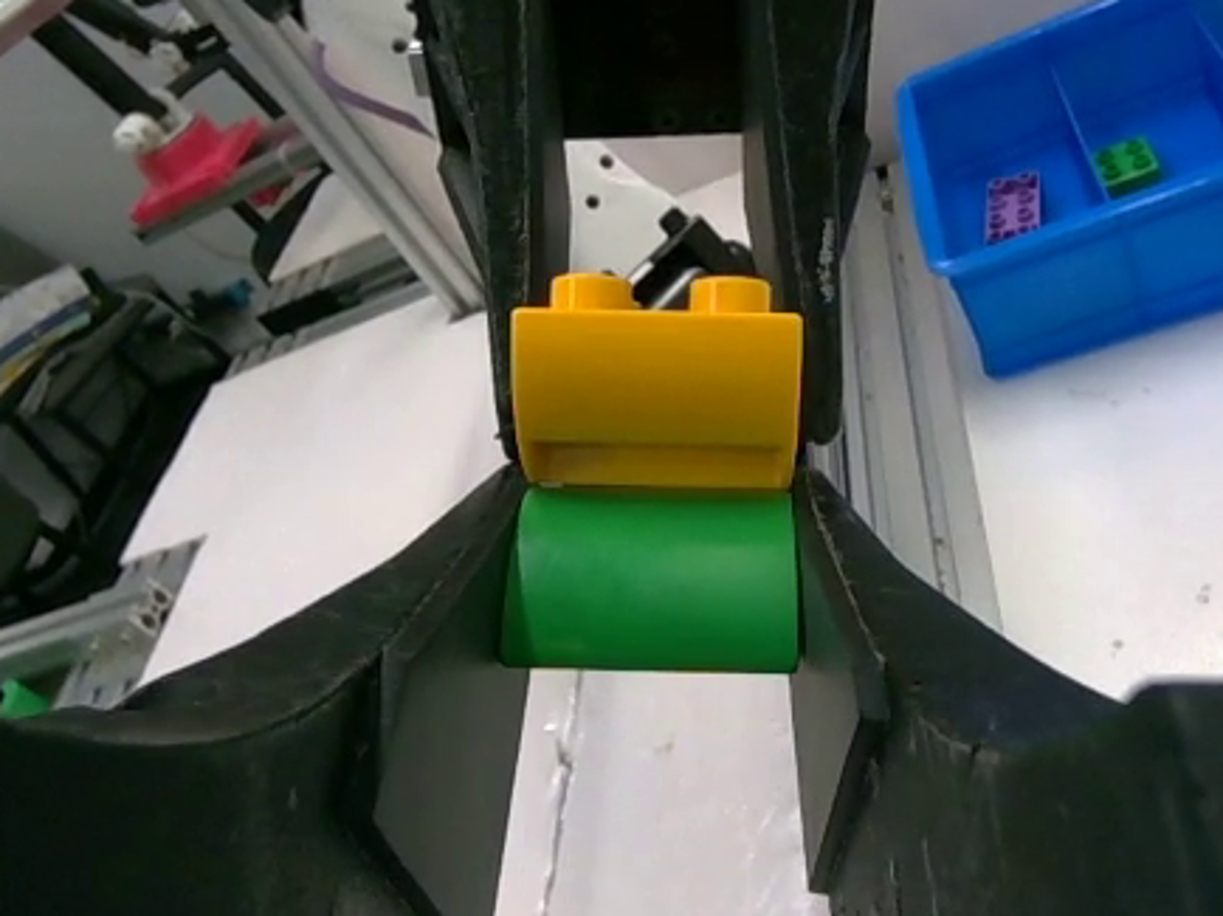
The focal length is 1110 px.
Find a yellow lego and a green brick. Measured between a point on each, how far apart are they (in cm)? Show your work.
Yellow lego: pixel (632, 398), depth ≈ 12.2 cm
Green brick: pixel (1125, 162), depth ≈ 62.3 cm
Offset across the image ≈ 27.0 cm
Depth offset = 62.3 - 12.2 = 50.1 cm
Distance = √(offset across the image² + depth offset²) = √(27.0² + 50.1²) = 56.9 cm
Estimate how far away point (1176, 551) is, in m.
0.463
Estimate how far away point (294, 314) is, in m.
1.074
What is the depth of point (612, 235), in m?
0.509
